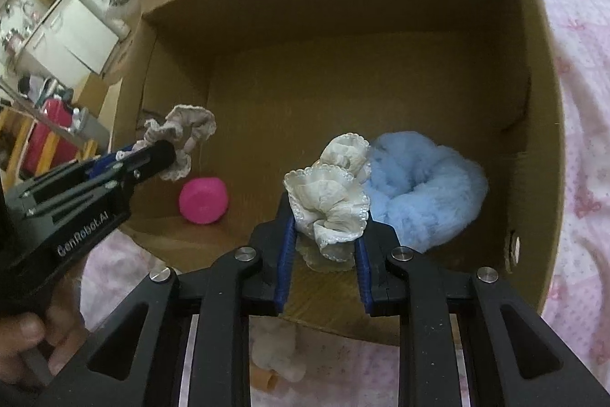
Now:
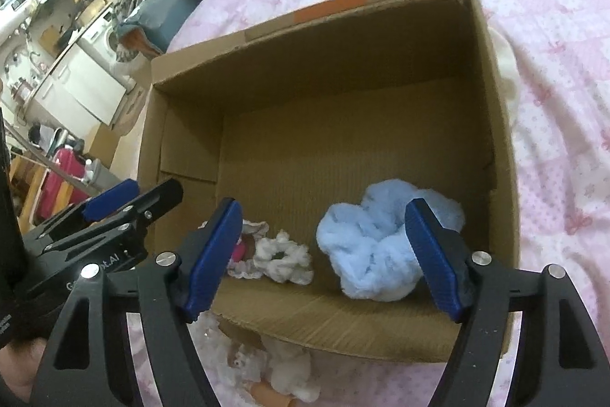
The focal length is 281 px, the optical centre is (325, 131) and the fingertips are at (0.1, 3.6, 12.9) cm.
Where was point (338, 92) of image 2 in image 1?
[347, 33]
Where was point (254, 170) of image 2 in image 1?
[245, 113]
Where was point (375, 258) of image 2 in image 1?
[389, 217]
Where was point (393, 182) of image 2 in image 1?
[410, 134]
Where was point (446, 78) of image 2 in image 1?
[467, 29]
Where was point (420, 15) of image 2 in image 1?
out of view
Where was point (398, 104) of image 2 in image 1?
[413, 51]
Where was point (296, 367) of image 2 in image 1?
[280, 339]
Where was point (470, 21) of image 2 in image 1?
out of view
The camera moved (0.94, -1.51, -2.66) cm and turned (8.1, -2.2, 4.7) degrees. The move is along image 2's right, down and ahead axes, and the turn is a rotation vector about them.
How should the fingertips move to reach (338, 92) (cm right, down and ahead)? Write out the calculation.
Same point in image 1: (347, 33)
Lens distortion: too large to triangulate
Depth ≈ 25.3 cm
Right of the camera = (x - centre x) · depth / focal length = (338 - 325) · 25.3 / 281 = 1.2 cm
Down from the camera = (y - centre y) · depth / focal length = (92 - 131) · 25.3 / 281 = -3.5 cm
Offset = (right, down, depth) - fingertips = (1.2, -3.5, 25.3) - (0.1, 3.6, 12.9) = (1.1, -7.1, 12.4) cm
Between the fingers? no
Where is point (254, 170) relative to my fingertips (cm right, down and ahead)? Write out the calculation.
Same point in image 1: (245, 113)
Lens distortion: too large to triangulate
Depth ≈ 28.1 cm
Right of the camera ≈ -7.4 cm
Down from the camera ≈ 4.1 cm
Offset = (right, down, depth) - fingertips = (-7.4, 4.1, 28.1) - (0.1, 3.6, 12.9) = (-7.5, 0.5, 15.2) cm
Between the fingers? no
